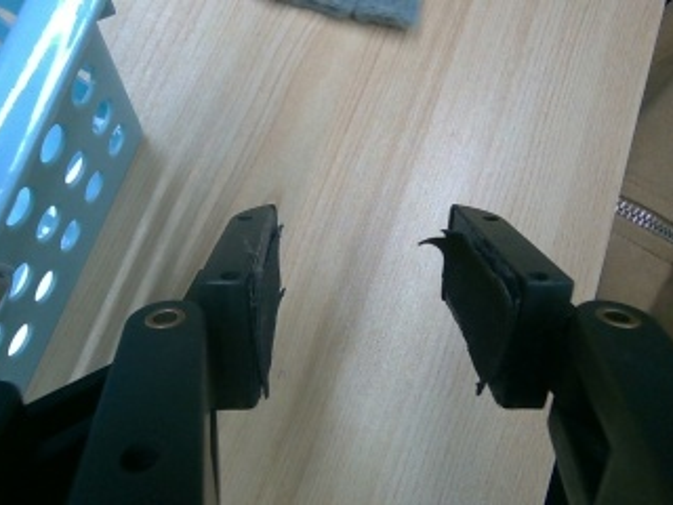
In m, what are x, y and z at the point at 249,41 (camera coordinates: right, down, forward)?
(-0.032, -0.078, 0.167)

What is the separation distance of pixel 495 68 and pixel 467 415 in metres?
0.13

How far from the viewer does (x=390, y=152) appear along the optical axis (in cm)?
16.9

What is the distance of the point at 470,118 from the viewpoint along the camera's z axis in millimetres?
177

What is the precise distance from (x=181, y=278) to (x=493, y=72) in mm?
143

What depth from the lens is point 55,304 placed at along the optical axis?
0.13 meters

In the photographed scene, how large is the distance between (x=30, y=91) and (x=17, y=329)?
0.230ft

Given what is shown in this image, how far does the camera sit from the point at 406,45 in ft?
0.58

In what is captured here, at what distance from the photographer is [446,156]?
17.3 centimetres

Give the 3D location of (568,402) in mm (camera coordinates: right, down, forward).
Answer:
(38, 24, 74)

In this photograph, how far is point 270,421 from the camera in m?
0.15

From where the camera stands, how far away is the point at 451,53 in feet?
0.59

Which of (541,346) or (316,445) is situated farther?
(316,445)

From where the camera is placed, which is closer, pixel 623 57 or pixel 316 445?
pixel 316 445

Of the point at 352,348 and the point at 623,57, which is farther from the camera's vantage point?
the point at 623,57

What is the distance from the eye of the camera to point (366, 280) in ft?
0.52

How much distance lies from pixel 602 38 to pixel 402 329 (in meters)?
0.15

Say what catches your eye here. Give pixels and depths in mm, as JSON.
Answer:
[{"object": "blue basket", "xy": [24, 158], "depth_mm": 69}]
